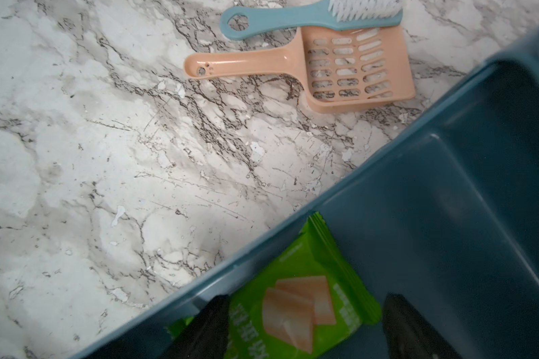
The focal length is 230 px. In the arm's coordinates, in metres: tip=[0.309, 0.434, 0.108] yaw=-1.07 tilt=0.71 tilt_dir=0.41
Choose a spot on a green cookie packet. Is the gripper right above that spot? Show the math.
Green cookie packet: at (292, 317)
Going straight down, the gripper lands at: (302, 308)
Offset right in the image ≈ -0.004 m
Offset up in the image ≈ -0.003 m
Image right, in the arm's axes = (cos(yaw), sin(yaw)) = (cos(-1.07), sin(-1.07)) = (0.480, -0.877)
Image up, in the arm's axes = (-sin(yaw), cos(yaw)) = (0.877, 0.480)
Move = offset right × image right + offset up × image up = -0.004 × (0.480, -0.877) + (-0.003) × (0.877, 0.480) = (-0.005, 0.002) m
Target = tip + move = (0.309, 0.434) + (-0.005, 0.002) = (0.304, 0.436) m
Distance to move = √((-0.005)² + 0.002²) = 0.005 m
Lined up (within 0.02 m)? 0.005 < 0.02, so yes
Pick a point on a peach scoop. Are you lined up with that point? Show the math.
Peach scoop: at (344, 68)
Going straight down, the gripper lands at: (302, 308)
Offset right in the image ≈ 0.047 m
Offset up in the image ≈ 0.181 m
Image right, in the arm's axes = (cos(yaw), sin(yaw)) = (cos(-1.07), sin(-1.07)) = (0.480, -0.877)
Image up, in the arm's axes = (-sin(yaw), cos(yaw)) = (0.877, 0.480)
Move = offset right × image right + offset up × image up = 0.047 × (0.480, -0.877) + 0.181 × (0.877, 0.480) = (0.181, 0.046) m
Target = tip + move = (0.309, 0.434) + (0.181, 0.046) = (0.490, 0.480) m
Distance to move = √(0.181² + 0.046²) = 0.187 m
Lined up (within 0.02 m)? 0.187 ≥ 0.02, so no
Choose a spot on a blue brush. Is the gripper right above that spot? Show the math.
Blue brush: at (312, 14)
Going straight down, the gripper lands at: (302, 308)
Offset right in the image ≈ 0.012 m
Offset up in the image ≈ 0.208 m
Image right, in the arm's axes = (cos(yaw), sin(yaw)) = (cos(-1.07), sin(-1.07)) = (0.480, -0.877)
Image up, in the arm's axes = (-sin(yaw), cos(yaw)) = (0.877, 0.480)
Move = offset right × image right + offset up × image up = 0.012 × (0.480, -0.877) + 0.208 × (0.877, 0.480) = (0.188, 0.089) m
Target = tip + move = (0.309, 0.434) + (0.188, 0.089) = (0.497, 0.523) m
Distance to move = √(0.188² + 0.089²) = 0.208 m
Lined up (within 0.02 m)? 0.208 ≥ 0.02, so no
